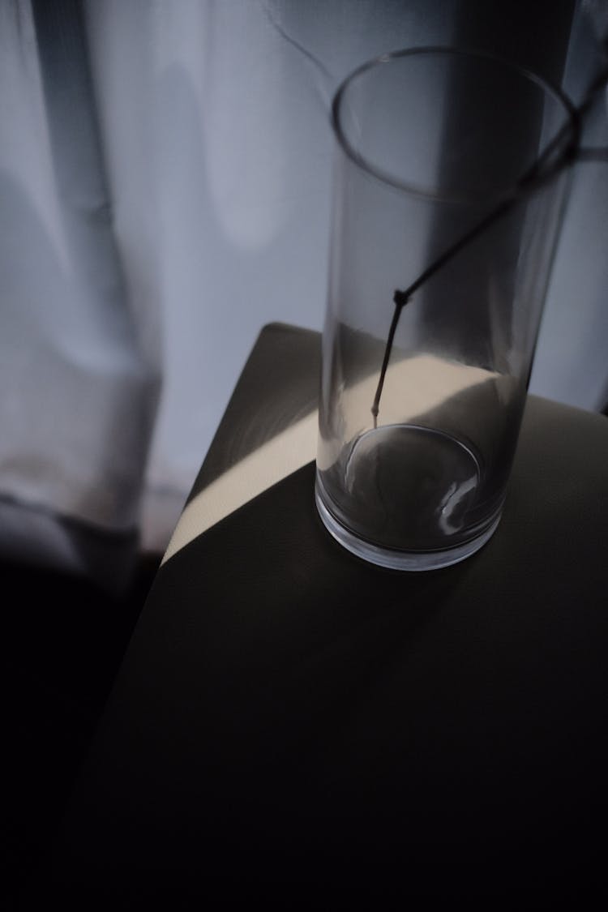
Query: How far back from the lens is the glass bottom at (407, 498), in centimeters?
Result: 68.9 centimeters
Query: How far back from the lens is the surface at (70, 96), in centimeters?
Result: 85.0 centimeters
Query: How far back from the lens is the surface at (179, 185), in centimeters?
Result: 89.4 centimeters
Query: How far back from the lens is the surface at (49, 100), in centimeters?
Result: 85.1 centimeters
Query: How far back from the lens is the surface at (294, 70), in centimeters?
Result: 81.1 centimeters
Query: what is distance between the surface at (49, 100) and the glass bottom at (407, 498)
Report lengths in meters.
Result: 0.363 meters
